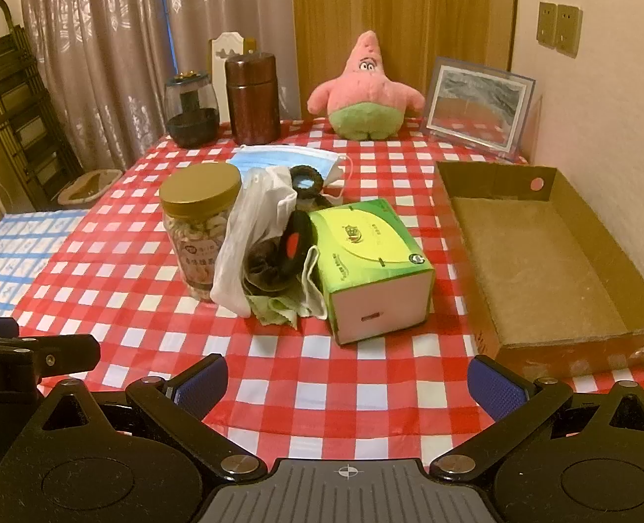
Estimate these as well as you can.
what depth is the point at 158,217 at
566 mm
Find the depth of the point at 307,21.
695 mm
Distance of the point at 459,110 relative to the point at 419,36?
208 mm
Of the point at 419,36 and the point at 332,173, which sits deeper in the scene?
The point at 419,36
At what distance from the camera does the point at 62,331 appear?
384 mm
does the point at 180,96 sit further than 1000 mm away from the lens
No
How far into the scene is the point at 459,110, counting from the camera?
657 mm
